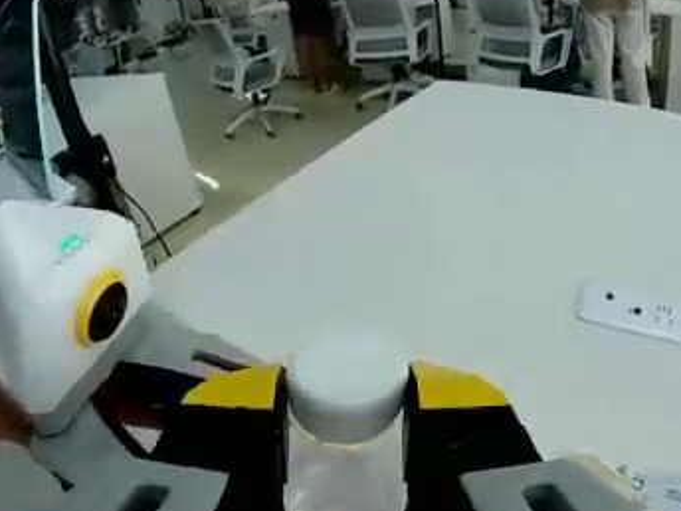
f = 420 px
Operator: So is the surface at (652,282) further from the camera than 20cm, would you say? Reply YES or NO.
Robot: YES
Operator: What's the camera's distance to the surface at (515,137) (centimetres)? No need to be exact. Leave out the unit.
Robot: 63
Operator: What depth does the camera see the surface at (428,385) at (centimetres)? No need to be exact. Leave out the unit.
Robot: 10
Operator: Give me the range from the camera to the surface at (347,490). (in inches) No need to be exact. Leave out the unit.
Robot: 10
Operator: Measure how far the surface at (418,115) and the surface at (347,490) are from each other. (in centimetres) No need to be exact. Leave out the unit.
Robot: 68
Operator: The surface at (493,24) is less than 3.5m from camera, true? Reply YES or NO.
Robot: YES
